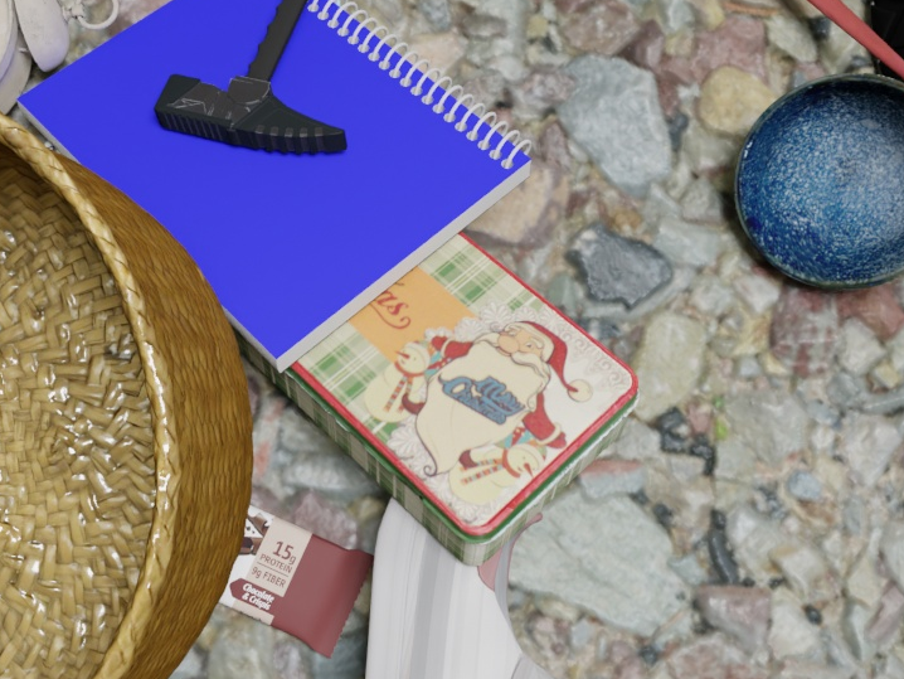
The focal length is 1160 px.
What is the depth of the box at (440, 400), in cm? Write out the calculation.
Edge pixels: (246, 338), (482, 563)
Real size ≈ 15.7 cm
Size in pixels = √((482 - 246)² + (563 - 338)²) = 326 px
Depth = focal length · real size / size in pixels = 1160 · 15.7 / 326 = 55.9 cm
